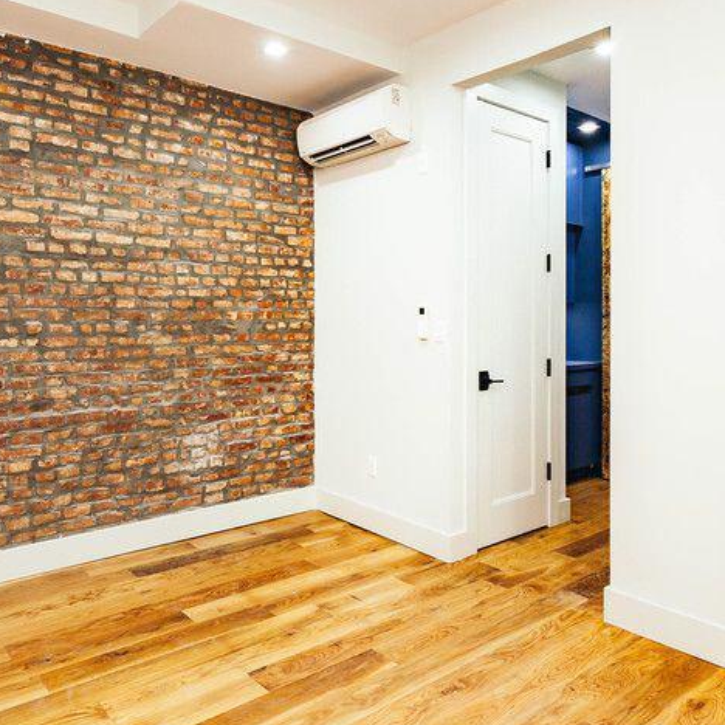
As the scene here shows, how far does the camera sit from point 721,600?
2412 millimetres

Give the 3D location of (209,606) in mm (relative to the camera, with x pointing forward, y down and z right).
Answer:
(2985, 1109, -694)

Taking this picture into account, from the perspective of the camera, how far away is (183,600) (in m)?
3.05

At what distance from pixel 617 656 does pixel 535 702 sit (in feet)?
1.58

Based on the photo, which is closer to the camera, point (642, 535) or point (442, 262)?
point (642, 535)

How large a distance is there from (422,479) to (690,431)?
1543mm

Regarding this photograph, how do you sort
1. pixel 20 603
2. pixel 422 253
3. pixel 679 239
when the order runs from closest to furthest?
pixel 679 239 → pixel 20 603 → pixel 422 253

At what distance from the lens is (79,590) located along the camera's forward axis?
3.15 metres

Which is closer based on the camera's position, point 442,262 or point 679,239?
point 679,239

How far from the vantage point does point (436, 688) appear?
230 cm

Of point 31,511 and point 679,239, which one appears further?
point 31,511

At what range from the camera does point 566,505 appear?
415cm

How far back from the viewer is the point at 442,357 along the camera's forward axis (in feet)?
11.5

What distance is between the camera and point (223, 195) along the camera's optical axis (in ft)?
13.0

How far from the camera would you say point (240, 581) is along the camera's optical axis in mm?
3253

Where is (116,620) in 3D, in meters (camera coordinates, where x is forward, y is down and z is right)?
(2.84, 1.11, -1.06)

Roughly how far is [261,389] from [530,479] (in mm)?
1766

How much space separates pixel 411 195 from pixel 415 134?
0.34 metres

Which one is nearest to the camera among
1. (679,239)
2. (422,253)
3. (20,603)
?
(679,239)

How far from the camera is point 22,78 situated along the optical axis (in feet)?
10.6

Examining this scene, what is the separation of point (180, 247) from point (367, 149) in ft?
4.06

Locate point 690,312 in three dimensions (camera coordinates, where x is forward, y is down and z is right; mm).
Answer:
(2456, -194, 1252)

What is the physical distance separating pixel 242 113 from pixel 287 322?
135 cm
